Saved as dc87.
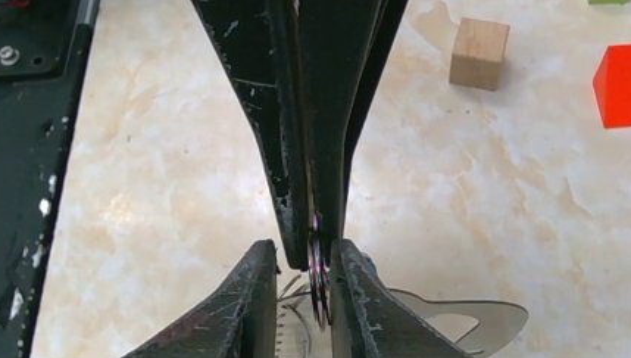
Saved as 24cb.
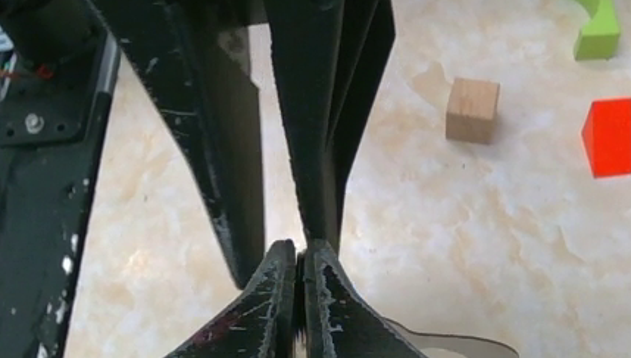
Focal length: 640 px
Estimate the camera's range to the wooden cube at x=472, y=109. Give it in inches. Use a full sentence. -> Judging by eye, the wooden cube at x=472, y=109 is 15.8 inches from the camera.
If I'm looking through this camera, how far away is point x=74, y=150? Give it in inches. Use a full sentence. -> In camera coordinates, point x=74, y=150 has a depth of 18.4 inches.
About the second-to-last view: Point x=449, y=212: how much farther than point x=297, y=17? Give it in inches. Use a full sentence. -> Taking point x=297, y=17 as the reference, point x=449, y=212 is farther away by 9.8 inches.
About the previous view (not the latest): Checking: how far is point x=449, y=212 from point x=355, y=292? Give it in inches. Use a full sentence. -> Taking depth into account, point x=449, y=212 and point x=355, y=292 are 10.5 inches apart.
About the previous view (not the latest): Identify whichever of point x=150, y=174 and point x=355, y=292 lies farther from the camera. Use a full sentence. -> Between point x=150, y=174 and point x=355, y=292, the object deeper in the scene is point x=150, y=174.
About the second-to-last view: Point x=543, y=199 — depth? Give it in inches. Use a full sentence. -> Point x=543, y=199 has a depth from the camera of 14.2 inches.
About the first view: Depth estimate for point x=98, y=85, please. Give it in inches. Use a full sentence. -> Along the camera's viewing axis, point x=98, y=85 is 17.1 inches out.
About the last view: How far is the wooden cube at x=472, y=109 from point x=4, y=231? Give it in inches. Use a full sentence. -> The actual distance between the wooden cube at x=472, y=109 and point x=4, y=231 is close to 12.8 inches.
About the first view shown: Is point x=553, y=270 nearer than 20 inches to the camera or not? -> Yes
